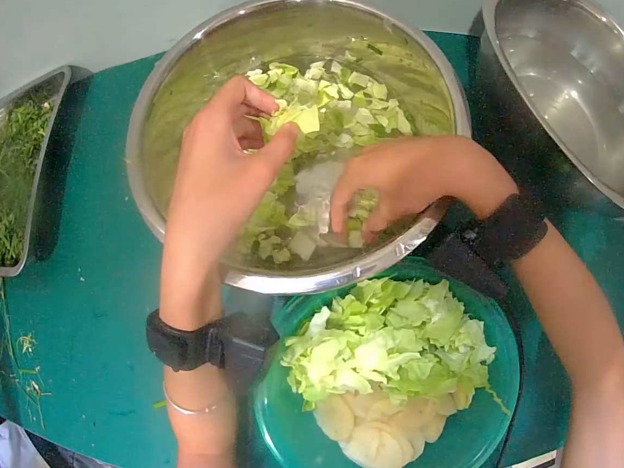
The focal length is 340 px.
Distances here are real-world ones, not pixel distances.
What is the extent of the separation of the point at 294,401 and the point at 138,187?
26.0 cm

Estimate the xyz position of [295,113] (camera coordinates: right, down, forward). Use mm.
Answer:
(-12, -87, 231)

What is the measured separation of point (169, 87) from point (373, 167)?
0.682ft

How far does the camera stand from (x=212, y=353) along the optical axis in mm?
223

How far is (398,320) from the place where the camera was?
26.8 cm

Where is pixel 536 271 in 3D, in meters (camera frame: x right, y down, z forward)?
(0.153, 0.025, 0.190)

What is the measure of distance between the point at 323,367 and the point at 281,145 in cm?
17.2

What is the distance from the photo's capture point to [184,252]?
0.19 meters

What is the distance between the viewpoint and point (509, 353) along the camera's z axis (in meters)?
0.25

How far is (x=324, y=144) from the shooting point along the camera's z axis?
13.70 inches

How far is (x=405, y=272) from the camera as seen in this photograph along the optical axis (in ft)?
0.88

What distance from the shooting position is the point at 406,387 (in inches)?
10.15

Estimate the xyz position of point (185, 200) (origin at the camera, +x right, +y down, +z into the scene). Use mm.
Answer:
(-75, -20, 188)

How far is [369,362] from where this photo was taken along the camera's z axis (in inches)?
9.90

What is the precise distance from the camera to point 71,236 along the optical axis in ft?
1.29
